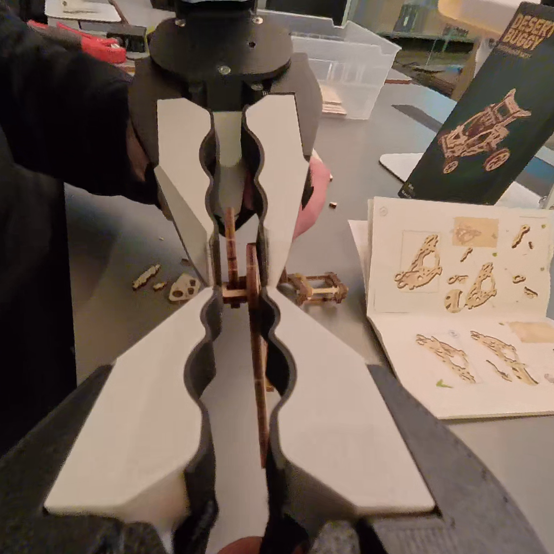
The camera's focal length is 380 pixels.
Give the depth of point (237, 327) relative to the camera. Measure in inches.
11

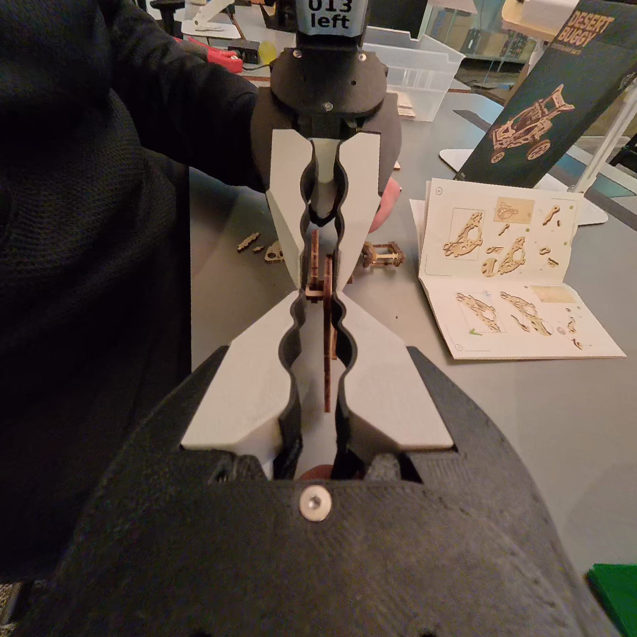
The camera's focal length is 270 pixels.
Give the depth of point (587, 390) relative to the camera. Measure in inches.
8

